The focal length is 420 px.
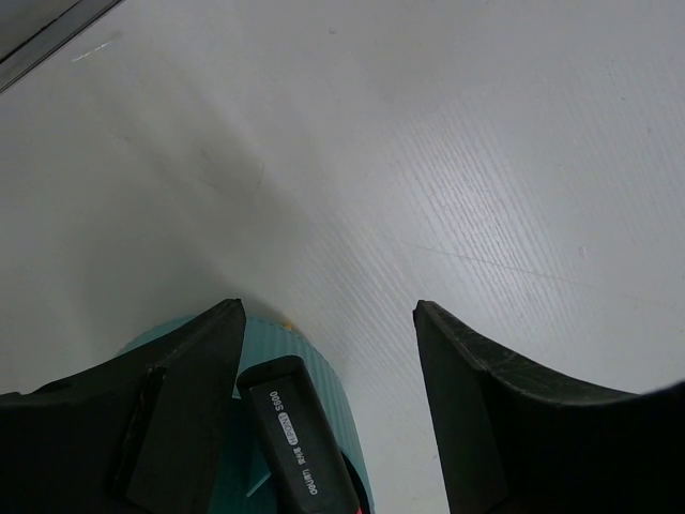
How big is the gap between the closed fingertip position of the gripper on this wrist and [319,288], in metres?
0.10

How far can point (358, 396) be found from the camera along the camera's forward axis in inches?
10.66

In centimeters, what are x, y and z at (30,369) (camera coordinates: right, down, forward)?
(-18.2, 6.2, 24.0)

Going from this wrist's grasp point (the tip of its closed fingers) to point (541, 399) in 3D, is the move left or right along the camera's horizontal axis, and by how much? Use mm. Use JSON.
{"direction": "right", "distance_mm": 34}

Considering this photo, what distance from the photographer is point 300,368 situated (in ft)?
0.45

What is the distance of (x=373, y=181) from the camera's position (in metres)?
0.23

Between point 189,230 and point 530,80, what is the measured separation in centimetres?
20.1

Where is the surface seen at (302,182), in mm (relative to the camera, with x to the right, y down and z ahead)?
(-23, -43, 226)

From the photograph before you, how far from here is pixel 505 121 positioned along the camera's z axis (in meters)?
0.23

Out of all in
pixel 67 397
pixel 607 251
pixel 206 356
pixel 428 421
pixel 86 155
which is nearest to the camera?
pixel 67 397

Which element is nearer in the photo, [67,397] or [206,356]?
[67,397]

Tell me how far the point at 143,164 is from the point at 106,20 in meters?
0.07

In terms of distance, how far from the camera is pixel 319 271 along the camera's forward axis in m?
0.24

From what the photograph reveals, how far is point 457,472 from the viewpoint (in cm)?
9.6

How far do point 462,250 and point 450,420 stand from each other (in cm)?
15.9

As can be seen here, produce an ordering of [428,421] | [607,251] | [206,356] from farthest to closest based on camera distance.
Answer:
[428,421], [607,251], [206,356]

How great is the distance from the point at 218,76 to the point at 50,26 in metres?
0.08

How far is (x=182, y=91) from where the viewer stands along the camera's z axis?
0.21 m

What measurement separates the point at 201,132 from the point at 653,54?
24.7 cm

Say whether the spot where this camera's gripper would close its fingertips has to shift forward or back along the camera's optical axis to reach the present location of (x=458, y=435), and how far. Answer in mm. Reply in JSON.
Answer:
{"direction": "back", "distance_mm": 55}

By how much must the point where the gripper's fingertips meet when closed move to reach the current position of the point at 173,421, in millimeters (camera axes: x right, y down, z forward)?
(-31, 18, -60)

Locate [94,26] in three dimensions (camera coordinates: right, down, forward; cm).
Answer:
(-11.7, -11.1, 19.4)

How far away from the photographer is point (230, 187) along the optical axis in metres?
0.22

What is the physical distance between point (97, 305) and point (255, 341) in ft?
0.35

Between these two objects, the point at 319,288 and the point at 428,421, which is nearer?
the point at 319,288

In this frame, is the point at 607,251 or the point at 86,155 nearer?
the point at 86,155

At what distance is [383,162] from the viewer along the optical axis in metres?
0.23
